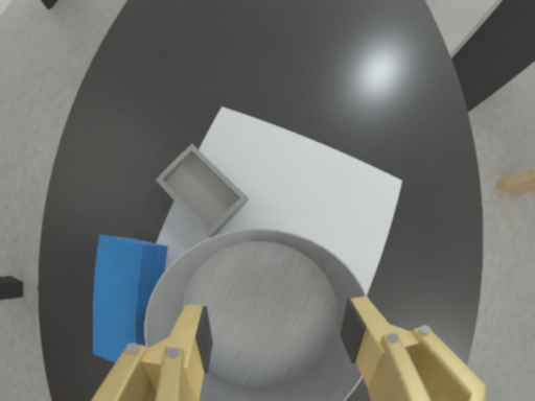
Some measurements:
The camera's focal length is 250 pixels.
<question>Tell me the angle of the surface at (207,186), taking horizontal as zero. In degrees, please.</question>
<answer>About 0°</answer>
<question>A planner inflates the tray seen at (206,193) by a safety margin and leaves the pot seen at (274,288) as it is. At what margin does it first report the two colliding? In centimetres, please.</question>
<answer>About 1.2 centimetres</answer>
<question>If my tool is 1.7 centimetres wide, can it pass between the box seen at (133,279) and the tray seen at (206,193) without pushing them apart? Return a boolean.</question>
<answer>True</answer>
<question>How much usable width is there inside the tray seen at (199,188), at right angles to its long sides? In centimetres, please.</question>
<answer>About 3.8 centimetres</answer>
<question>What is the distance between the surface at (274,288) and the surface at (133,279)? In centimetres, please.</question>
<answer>About 11.7 centimetres</answer>
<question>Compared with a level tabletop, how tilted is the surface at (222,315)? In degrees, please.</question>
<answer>About 0°</answer>
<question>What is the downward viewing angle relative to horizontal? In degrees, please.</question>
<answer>About 79°</answer>
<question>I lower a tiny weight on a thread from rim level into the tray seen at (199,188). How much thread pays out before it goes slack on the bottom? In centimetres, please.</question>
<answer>About 0.8 centimetres</answer>
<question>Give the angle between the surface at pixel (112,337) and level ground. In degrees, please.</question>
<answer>About 0°</answer>
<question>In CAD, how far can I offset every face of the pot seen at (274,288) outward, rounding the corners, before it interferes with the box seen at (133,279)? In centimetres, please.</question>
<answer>About 1.5 centimetres</answer>
